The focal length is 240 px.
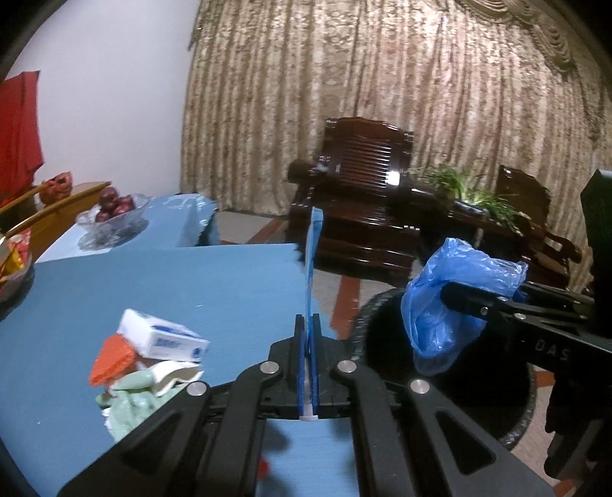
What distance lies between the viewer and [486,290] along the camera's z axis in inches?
4.36

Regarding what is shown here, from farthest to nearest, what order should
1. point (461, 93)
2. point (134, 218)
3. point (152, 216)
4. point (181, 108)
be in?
1. point (181, 108)
2. point (461, 93)
3. point (152, 216)
4. point (134, 218)

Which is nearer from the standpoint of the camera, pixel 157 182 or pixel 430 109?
pixel 430 109

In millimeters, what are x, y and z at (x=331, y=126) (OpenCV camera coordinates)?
(197, -1034, 1601)

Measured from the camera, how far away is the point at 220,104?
1.812 metres

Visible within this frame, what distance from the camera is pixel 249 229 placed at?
1.903 meters

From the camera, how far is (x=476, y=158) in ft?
4.817

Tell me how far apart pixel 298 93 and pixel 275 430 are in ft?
7.311

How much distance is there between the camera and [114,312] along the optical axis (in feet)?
0.987

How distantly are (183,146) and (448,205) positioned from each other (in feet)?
8.406

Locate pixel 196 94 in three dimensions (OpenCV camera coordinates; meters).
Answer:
(-1.138, -1.733, 1.793)

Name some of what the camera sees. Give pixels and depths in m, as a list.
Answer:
- blue tablecloth (172, 283): 0.396 m
- dark carved wooden armchair (363, 184): 1.683 m
- patterned beige curtain (383, 96): 1.501 m

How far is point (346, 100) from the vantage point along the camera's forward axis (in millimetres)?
1579

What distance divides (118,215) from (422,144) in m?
2.033

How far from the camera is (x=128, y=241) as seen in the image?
528 mm

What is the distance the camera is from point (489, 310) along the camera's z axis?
0.100 meters

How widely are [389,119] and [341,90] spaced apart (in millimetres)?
464

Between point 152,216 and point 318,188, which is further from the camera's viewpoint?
point 318,188
